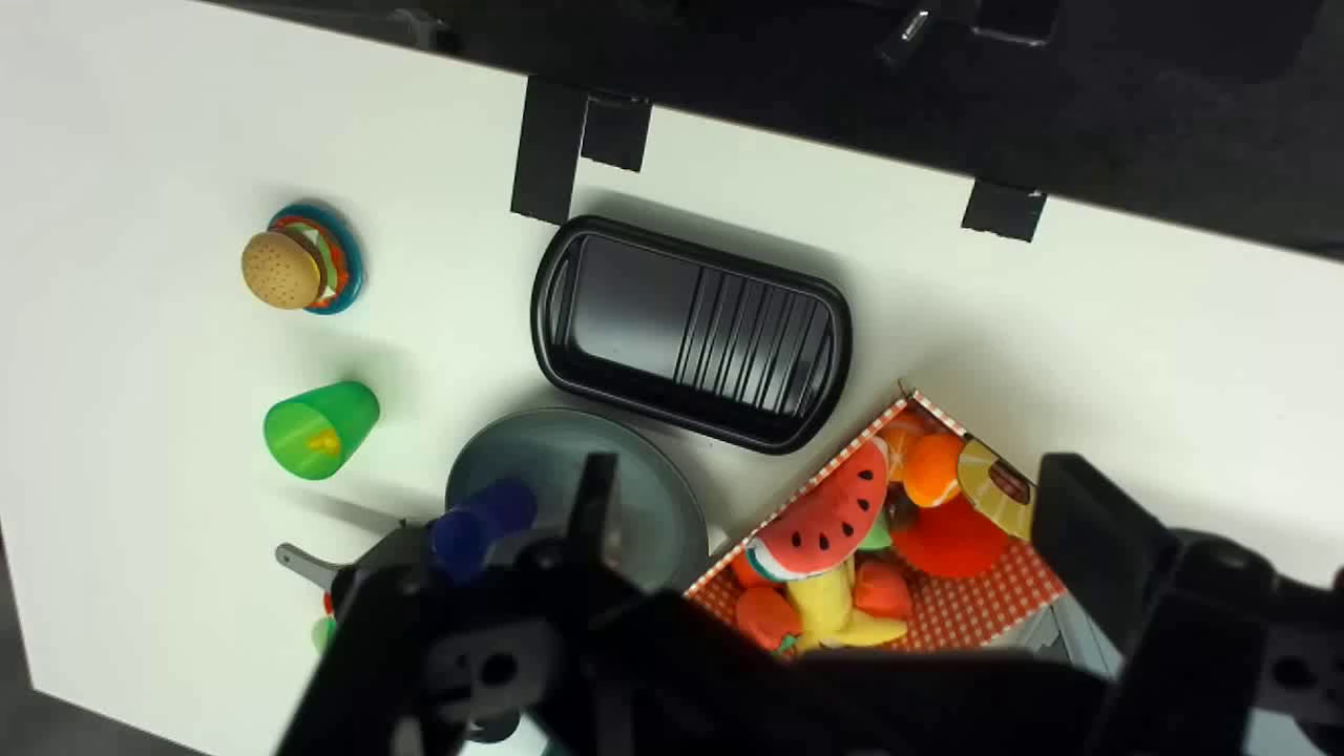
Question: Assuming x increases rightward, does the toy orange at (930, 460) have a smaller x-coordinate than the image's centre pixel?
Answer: no

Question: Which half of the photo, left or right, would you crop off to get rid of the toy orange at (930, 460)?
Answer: right

